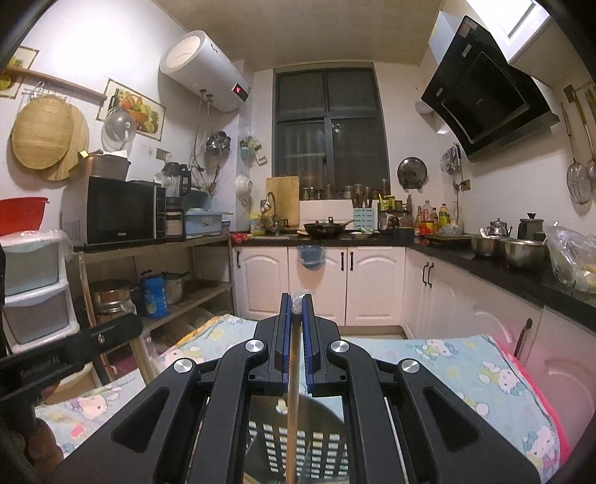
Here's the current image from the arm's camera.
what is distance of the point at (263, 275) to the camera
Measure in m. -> ~1.63 meters
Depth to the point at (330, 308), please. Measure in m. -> ~1.57 meters
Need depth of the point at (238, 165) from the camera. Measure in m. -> ~1.91 meters
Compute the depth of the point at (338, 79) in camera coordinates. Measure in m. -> ~2.03 meters
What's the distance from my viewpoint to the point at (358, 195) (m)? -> ~2.01 meters
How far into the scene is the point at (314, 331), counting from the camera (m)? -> ~0.09 meters
